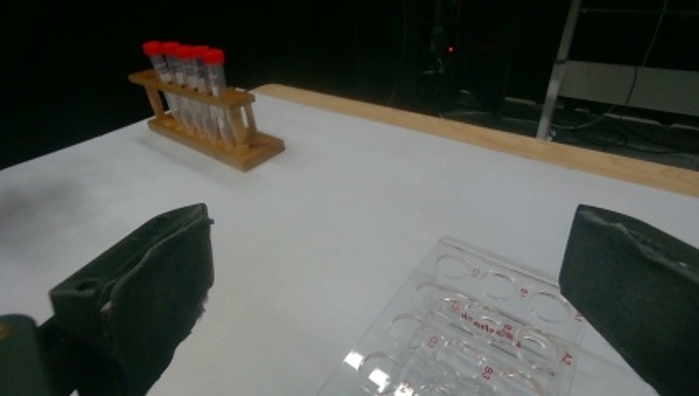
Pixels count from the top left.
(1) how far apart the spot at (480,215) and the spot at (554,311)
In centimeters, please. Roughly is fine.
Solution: approx. 17 centimeters
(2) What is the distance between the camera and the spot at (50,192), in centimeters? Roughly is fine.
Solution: approx. 42 centimeters
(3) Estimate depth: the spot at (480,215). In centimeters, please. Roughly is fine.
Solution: approx. 33 centimeters
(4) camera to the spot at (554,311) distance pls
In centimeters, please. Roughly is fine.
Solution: approx. 16 centimeters
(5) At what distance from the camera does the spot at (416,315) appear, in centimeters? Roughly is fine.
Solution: approx. 17 centimeters
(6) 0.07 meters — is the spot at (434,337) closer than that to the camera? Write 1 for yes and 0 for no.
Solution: 0
